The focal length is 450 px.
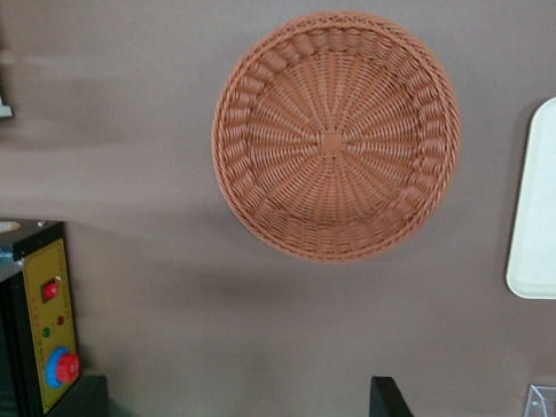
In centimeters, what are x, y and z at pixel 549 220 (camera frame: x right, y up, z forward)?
(35.8, -1.6, 58.4)

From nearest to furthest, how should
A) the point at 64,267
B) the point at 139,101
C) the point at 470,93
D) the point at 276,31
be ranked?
the point at 276,31 → the point at 470,93 → the point at 139,101 → the point at 64,267

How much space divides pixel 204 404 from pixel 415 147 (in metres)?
0.510

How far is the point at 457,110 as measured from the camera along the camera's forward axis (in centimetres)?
51.2

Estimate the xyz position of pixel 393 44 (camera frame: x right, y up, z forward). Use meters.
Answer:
(0.129, 0.182, 0.508)

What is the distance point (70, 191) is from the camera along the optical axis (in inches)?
25.09

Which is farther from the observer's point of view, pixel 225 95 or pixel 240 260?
pixel 240 260

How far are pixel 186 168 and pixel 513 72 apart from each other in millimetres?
431

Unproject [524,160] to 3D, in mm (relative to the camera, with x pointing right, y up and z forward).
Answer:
(314, 60, 572)

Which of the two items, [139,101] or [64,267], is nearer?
[139,101]

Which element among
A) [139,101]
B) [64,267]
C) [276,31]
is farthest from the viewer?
[64,267]

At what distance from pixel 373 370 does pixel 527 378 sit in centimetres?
22.7

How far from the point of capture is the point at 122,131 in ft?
2.007

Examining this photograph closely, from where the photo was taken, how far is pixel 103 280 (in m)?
0.664

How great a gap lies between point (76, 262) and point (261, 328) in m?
0.296

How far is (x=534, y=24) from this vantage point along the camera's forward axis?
1.767ft

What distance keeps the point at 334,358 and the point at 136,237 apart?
0.344 meters

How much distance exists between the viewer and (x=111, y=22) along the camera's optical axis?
58.1 centimetres

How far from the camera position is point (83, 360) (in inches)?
27.56

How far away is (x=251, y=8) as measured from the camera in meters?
0.562

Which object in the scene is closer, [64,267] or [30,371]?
[30,371]

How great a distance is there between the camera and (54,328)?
619 millimetres

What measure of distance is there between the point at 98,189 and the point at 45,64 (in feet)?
0.575
